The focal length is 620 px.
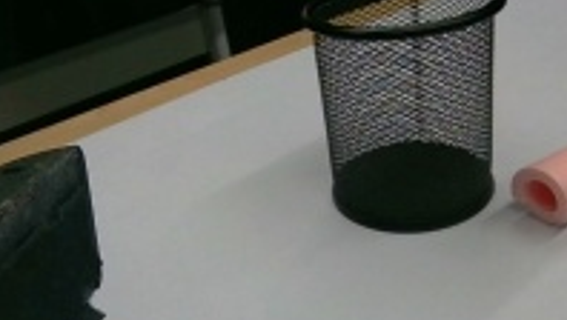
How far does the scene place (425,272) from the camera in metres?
0.261

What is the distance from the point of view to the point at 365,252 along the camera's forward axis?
0.924ft

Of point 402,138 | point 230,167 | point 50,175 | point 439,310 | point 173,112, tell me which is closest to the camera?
point 50,175

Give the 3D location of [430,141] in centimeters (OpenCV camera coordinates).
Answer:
(6.8, -0.8, 28.4)

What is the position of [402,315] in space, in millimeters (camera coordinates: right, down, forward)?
(47, 62, 241)

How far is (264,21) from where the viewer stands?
2060 millimetres

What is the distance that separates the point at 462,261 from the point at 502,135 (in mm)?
126

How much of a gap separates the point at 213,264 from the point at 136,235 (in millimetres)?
57

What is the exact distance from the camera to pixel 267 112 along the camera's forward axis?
44.5 cm

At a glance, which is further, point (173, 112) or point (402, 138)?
point (173, 112)

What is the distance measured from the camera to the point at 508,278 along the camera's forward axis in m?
0.250

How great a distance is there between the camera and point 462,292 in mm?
246

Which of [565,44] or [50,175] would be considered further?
[565,44]

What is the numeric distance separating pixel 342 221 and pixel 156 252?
0.093 meters

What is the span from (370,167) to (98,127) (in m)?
0.279

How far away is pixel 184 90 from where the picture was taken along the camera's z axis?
1.863ft

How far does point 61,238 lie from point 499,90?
1.261 feet

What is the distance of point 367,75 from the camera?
0.877ft

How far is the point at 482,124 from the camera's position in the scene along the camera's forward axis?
0.941ft

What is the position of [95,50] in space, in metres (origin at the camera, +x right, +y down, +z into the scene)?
(-0.518, -0.304, 1.797)

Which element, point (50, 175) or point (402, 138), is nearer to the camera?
point (50, 175)

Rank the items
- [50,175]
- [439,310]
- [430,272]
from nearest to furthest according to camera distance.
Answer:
[50,175]
[439,310]
[430,272]

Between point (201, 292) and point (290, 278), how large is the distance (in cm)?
3.9
